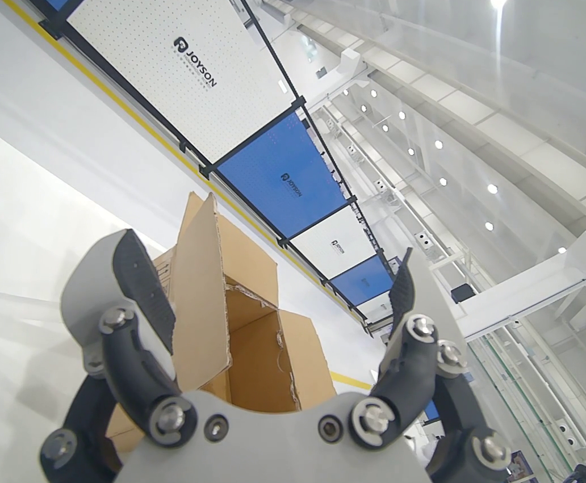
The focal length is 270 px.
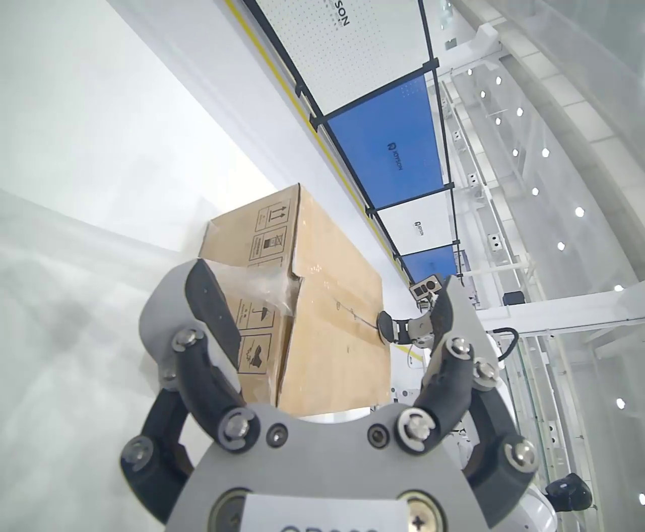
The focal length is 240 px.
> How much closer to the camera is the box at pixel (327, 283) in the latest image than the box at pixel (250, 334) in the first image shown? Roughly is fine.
0.3 m
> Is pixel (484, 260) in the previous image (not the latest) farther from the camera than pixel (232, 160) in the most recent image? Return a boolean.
true
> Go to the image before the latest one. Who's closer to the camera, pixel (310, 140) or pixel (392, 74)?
pixel (310, 140)
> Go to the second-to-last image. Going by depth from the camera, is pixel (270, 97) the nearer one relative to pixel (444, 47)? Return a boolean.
true
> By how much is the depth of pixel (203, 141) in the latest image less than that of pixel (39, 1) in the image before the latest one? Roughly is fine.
1.1 m
